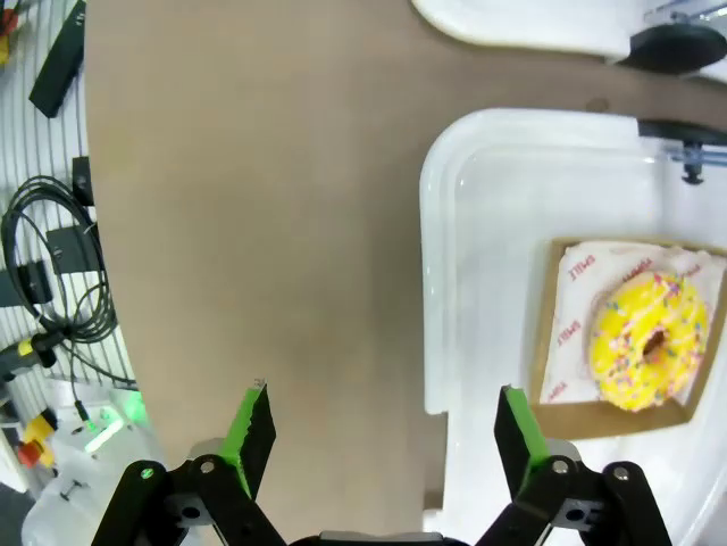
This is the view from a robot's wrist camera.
Q: Let me check the distance from the yellow sprinkled donut at pixel (646, 341) to point (594, 420). Give it in millimetres. Digits only.
A: 71
Q: How much distance separates the camera from the yellow sprinkled donut at pixel (646, 341)? Give it in millimetres. Digits only.
A: 216
Q: Estimate the camera's range to point (571, 230). Give it in millimetres. Digits only.
A: 231
Q: Can you tell how far point (594, 420) is from the camera? Give it in millimetres. Digits only.
A: 250
